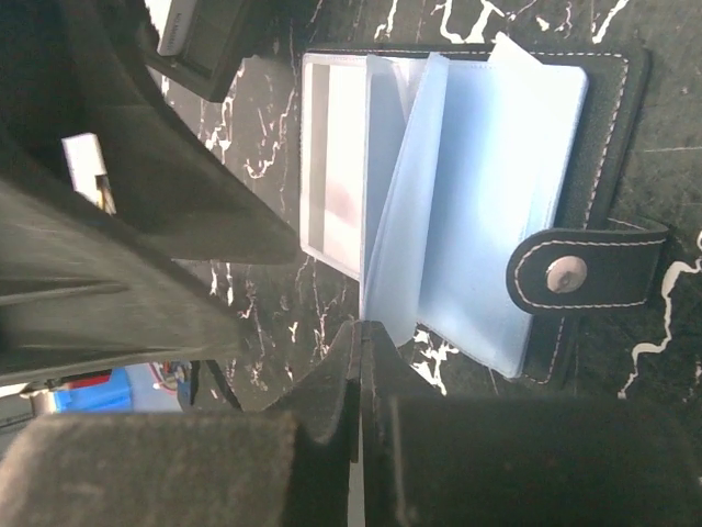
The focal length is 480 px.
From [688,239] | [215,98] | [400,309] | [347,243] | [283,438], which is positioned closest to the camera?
[283,438]

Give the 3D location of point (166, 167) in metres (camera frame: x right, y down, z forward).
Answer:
(-0.070, -0.036, 0.183)

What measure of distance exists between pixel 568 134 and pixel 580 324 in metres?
0.056

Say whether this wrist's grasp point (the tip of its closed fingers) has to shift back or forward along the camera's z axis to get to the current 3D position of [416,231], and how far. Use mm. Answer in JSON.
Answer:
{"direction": "forward", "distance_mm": 21}

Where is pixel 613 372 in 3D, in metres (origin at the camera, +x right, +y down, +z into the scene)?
(0.076, 0.032, 0.134)

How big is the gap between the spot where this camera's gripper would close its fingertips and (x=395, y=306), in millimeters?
28

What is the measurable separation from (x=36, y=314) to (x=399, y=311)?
0.113 meters

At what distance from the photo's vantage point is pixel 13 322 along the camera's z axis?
0.437ft

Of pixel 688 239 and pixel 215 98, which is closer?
pixel 688 239

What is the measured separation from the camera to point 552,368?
0.495 feet

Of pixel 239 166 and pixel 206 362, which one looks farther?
pixel 206 362

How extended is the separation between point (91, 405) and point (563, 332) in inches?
35.55

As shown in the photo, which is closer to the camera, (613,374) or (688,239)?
(688,239)

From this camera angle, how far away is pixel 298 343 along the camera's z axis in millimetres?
295

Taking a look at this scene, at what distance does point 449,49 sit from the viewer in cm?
16.4

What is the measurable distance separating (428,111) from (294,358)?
0.636ft

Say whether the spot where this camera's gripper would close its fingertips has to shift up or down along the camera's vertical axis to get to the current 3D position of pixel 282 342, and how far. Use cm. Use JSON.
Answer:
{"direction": "down", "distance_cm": 3.1}

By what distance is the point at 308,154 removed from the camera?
23.2cm

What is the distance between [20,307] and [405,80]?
143mm

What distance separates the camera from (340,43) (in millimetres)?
213

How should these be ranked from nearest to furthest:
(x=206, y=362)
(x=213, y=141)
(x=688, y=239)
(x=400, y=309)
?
(x=688, y=239), (x=400, y=309), (x=213, y=141), (x=206, y=362)

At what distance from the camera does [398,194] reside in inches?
6.42

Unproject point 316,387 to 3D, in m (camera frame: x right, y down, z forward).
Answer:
(-0.006, 0.023, 0.090)

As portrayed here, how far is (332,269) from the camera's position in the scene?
249 millimetres

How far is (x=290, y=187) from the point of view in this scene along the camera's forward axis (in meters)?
0.272

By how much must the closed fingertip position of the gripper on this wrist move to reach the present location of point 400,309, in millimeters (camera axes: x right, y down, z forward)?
(15, -4, 27)

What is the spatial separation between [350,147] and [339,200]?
0.025m
